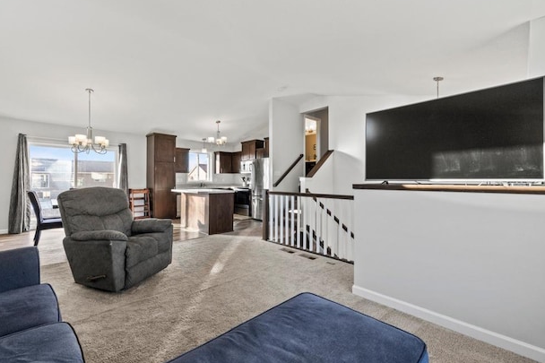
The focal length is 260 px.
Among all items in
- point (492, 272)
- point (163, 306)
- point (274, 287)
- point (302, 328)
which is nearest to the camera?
point (302, 328)

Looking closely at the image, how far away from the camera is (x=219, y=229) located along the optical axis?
5.32m

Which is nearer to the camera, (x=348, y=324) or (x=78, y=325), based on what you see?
(x=348, y=324)

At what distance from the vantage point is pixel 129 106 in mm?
5174

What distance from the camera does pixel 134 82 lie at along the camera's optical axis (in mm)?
4187

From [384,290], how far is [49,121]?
713 centimetres

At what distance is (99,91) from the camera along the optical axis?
436cm

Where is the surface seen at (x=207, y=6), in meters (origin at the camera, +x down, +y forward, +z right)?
(-1.61, 2.36, -0.60)

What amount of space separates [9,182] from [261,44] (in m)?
5.99

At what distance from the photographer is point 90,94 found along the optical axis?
4.45 metres

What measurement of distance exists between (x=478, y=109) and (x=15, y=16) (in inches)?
168

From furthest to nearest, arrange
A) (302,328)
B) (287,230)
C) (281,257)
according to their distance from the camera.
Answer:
(287,230), (281,257), (302,328)

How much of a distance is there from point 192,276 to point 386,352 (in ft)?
7.85

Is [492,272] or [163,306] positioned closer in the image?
[492,272]

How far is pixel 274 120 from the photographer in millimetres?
5777

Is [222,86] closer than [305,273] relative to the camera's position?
No

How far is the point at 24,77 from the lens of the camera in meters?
3.70

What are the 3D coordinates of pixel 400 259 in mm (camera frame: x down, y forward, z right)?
(656, 2227, 1072)

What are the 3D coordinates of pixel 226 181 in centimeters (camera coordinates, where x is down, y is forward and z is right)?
(0, 912, -164)

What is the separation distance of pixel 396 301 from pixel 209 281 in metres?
1.81

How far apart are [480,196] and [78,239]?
3384mm

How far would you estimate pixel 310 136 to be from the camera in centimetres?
882

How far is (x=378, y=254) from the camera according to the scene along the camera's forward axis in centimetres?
237
